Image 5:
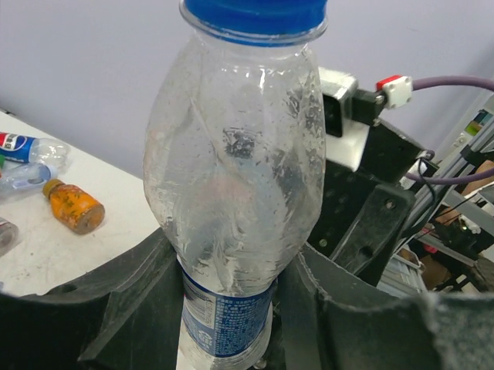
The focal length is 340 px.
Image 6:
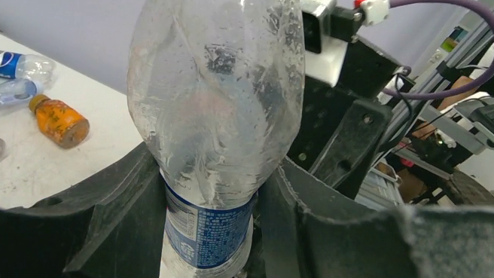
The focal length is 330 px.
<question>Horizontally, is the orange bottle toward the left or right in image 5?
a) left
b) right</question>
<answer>a</answer>
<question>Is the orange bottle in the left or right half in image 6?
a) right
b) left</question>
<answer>b</answer>
